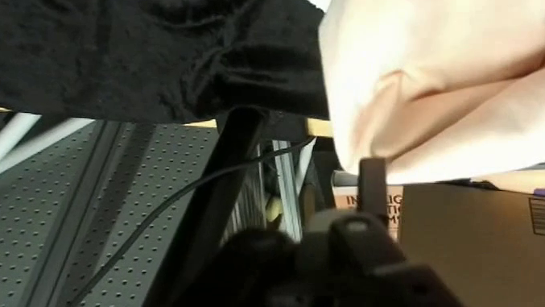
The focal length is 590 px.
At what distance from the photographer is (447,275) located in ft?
2.727

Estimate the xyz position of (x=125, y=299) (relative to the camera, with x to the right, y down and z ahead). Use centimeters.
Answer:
(-24.2, 24.5, 107.6)

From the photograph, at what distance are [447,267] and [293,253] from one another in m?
0.775

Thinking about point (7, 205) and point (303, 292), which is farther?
point (7, 205)

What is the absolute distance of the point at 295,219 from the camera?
169.1cm

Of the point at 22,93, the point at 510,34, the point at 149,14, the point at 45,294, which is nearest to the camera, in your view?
the point at 510,34

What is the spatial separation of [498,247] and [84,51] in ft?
2.119

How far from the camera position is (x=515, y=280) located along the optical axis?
817mm

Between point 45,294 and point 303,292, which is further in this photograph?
point 45,294

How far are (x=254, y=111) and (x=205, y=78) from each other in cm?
4.9

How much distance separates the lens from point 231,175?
0.403 meters

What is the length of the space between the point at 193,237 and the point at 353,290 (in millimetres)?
265

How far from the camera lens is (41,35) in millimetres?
489

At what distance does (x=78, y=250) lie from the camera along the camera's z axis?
1.098 metres

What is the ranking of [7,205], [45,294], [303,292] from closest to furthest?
1. [303,292]
2. [45,294]
3. [7,205]

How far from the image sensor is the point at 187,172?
129.7 cm

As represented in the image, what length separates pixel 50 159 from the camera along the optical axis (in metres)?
1.313

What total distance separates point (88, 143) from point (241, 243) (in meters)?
1.124

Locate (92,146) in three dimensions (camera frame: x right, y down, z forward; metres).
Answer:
(-0.326, -0.016, 1.164)

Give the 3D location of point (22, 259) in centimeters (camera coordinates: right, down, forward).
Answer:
(-43.4, 18.5, 114.6)

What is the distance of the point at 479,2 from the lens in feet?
0.718

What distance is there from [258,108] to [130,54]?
112mm
